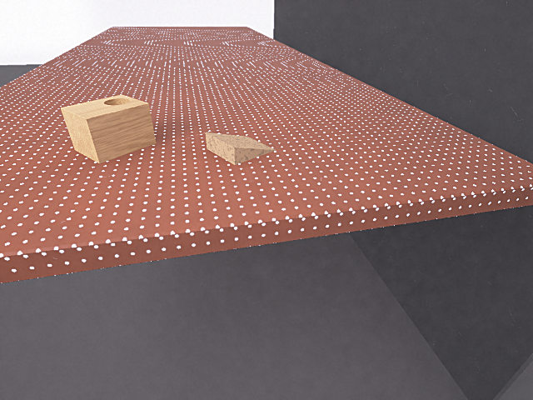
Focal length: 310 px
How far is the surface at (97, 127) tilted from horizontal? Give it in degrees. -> About 90°.
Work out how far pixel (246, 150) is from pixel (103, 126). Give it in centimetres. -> About 16.0 centimeters.
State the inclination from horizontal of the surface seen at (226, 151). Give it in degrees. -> About 90°.
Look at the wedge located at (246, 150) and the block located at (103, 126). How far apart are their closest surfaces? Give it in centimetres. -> About 7.0 centimeters.
